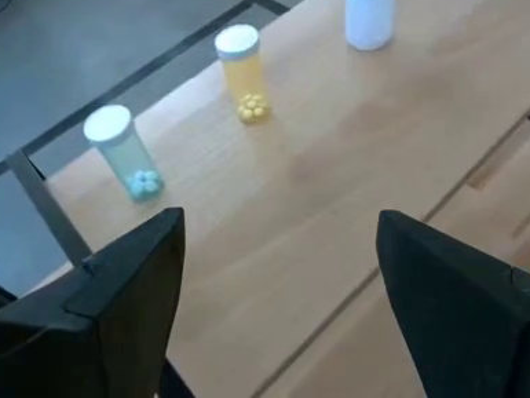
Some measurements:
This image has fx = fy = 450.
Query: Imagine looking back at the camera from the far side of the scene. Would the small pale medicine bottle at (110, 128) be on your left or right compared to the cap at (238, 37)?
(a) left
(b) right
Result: (b) right
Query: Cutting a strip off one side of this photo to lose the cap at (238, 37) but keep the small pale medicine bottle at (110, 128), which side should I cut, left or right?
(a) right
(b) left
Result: (a) right
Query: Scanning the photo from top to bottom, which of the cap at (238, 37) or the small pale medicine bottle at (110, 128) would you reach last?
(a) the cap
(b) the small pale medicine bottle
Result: (b) the small pale medicine bottle
